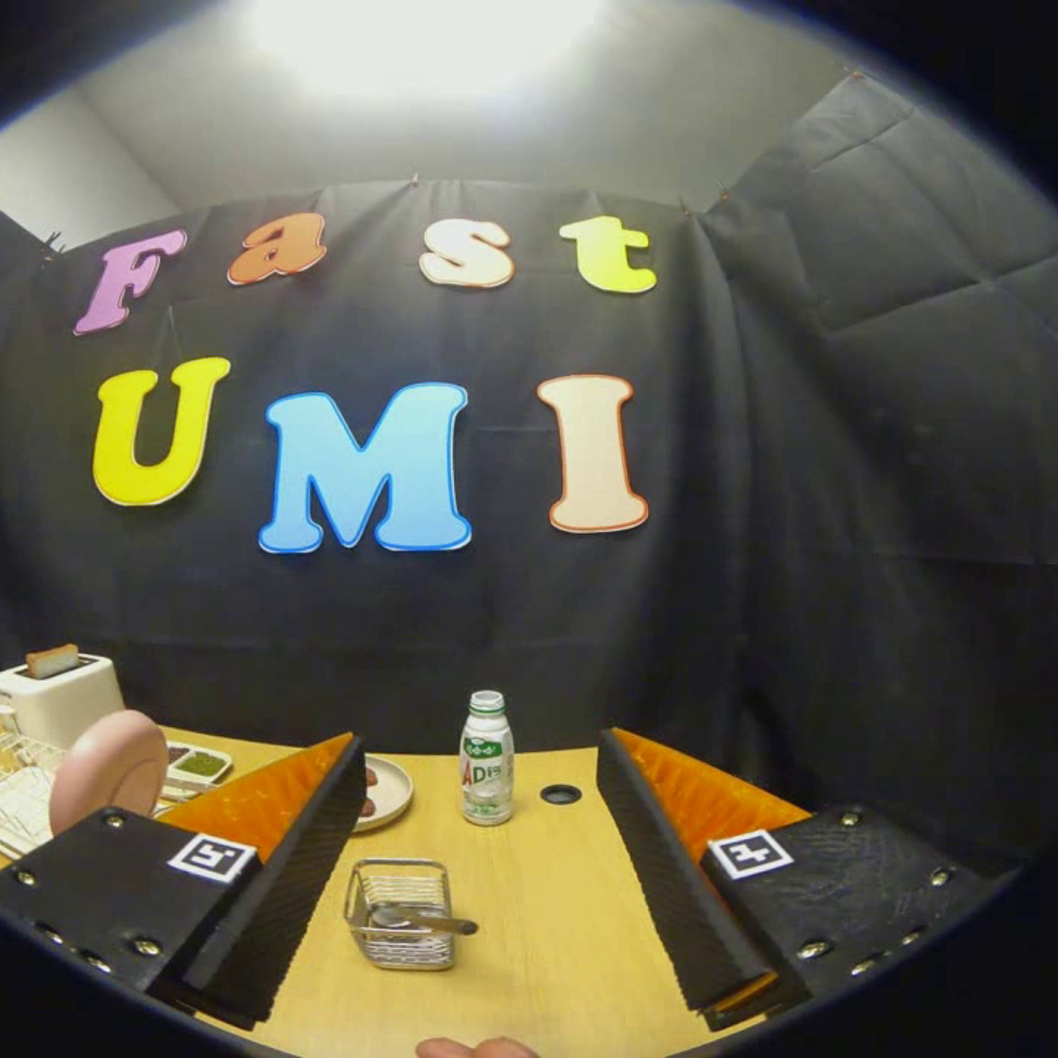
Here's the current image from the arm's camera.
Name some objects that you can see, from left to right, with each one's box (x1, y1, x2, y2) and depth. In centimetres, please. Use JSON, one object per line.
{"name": "yellow letter U", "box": [93, 357, 231, 505], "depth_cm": 68.8}
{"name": "blue letter M", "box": [259, 384, 472, 554], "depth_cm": 73.5}
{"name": "white plate", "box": [354, 755, 413, 833], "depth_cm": 54.1}
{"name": "white green bottle", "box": [460, 691, 514, 826], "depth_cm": 46.7}

